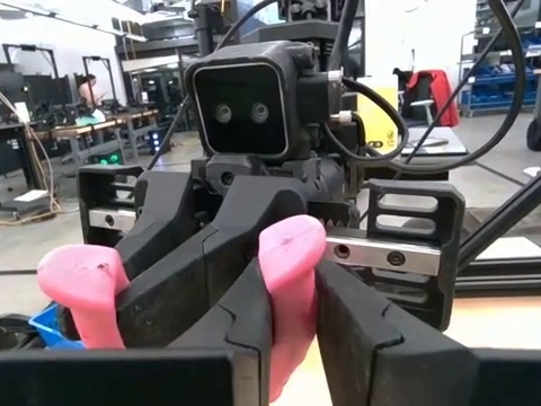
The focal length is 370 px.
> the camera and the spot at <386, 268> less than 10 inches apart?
yes
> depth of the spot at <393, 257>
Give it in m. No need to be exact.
about 0.13 meters
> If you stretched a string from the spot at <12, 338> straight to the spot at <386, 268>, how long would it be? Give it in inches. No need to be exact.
about 20 inches
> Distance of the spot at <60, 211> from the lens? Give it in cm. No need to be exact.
about 378 centimeters
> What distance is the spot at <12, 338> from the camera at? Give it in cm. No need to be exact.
about 44 centimeters
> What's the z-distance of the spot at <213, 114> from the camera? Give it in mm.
about 162 millimeters
